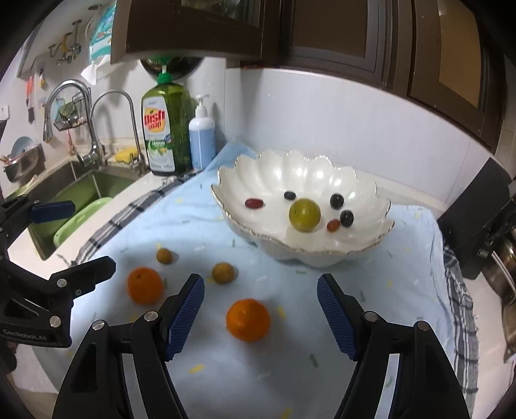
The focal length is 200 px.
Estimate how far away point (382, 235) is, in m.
0.224
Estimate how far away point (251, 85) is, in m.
0.355
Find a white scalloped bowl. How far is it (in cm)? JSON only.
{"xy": [264, 178], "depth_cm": 39.2}
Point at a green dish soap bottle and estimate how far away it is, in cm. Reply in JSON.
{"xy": [167, 114], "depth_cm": 33.7}
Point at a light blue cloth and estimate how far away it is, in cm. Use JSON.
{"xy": [271, 375], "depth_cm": 14.9}
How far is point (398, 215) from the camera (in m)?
0.350
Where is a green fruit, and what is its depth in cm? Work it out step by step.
Position in the image: (303, 213)
Edges: (297, 229), (311, 200)
Size in the image = sqrt((311 - 297)^2 + (229 - 200)^2) = 32 px
Physical size ≈ 4.8 cm
Depth = focal length * physical size / size in the image = 200 * 4.8 / 32 = 30.0 cm
